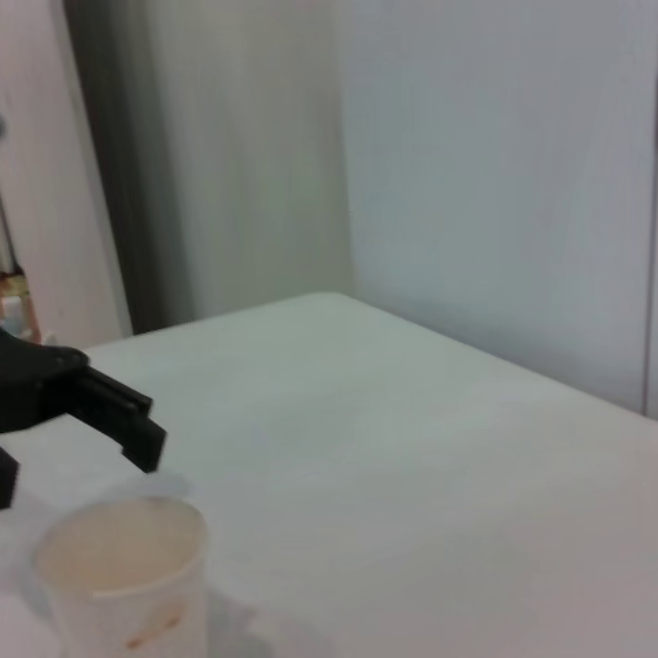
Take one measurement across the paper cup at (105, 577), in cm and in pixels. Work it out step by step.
Real size ≈ 6.6 cm
Endpoints: (39, 577), (203, 577)
Apparent size = 203 − 39 = 164 px
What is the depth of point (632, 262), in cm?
59.2
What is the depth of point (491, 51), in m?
0.67
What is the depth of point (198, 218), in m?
1.74
